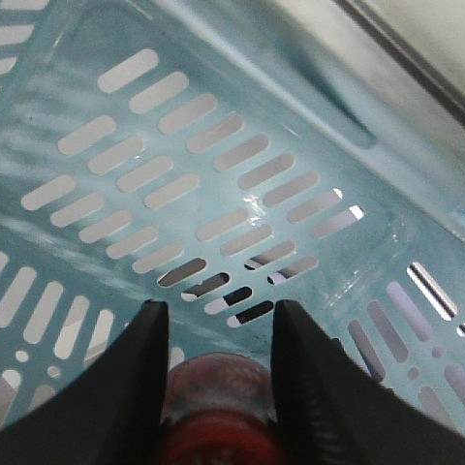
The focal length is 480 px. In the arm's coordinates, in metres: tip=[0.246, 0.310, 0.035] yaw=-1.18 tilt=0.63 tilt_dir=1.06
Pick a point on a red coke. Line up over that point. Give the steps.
Red coke: at (219, 434)
Going straight down, the gripper lands at: (223, 338)
Error right in the image ≈ 0.012 m
Error up in the image ≈ -0.013 m
Image right, in the arm's axes = (cos(yaw), sin(yaw)) = (cos(-1.18), sin(-1.18)) = (0.381, -0.925)
Image up, in the arm's axes = (-sin(yaw), cos(yaw)) = (0.925, 0.381)
Move = error right × image right + error up × image up = 0.012 × (0.381, -0.925) + (-0.013) × (0.925, 0.381) = (-0.007, -0.016) m
Target = tip + move = (0.246, 0.310) + (-0.007, -0.016) = (0.239, 0.294) m
Length of the move = √((-0.007)² + (-0.016)²) = 0.017 m
Already lined up (within 0.02 m)? 0.017 < 0.02, so yes
